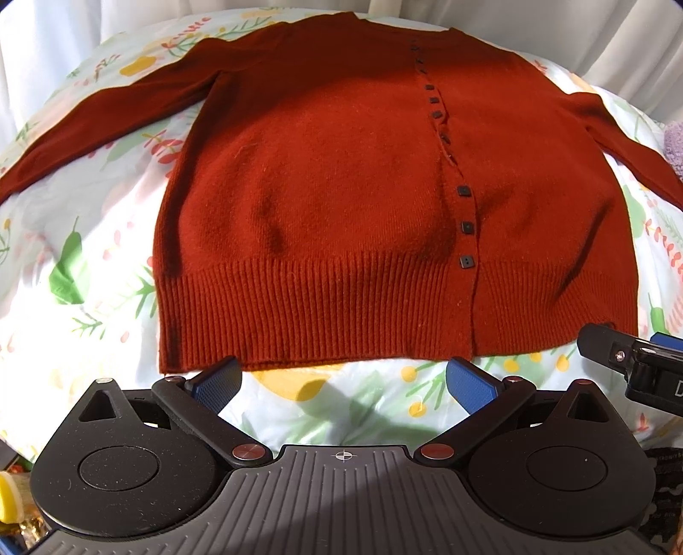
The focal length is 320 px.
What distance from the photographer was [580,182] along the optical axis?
26.2 centimetres

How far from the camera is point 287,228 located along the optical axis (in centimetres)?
21.7

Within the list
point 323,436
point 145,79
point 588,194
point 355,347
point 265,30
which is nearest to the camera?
point 323,436

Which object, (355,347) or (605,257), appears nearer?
(355,347)

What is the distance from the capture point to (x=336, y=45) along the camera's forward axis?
32.7 centimetres

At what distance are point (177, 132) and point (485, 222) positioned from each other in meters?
0.295

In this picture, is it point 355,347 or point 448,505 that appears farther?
point 355,347

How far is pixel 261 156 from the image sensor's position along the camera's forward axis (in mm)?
240

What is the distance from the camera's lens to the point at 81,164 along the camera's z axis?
0.815ft

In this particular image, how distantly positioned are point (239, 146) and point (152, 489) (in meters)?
0.254

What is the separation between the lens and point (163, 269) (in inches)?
7.67

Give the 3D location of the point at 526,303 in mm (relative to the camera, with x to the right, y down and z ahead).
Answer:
(133, 17, 205)

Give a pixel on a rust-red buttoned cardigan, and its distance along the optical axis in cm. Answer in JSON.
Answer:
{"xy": [341, 192], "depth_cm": 23.3}

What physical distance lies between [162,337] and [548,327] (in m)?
0.267

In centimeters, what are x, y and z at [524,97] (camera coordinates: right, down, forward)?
(23.9, -24.0, 31.8)

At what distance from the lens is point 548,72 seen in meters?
0.379

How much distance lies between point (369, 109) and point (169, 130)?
20.2 centimetres

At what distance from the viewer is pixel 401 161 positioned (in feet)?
0.811
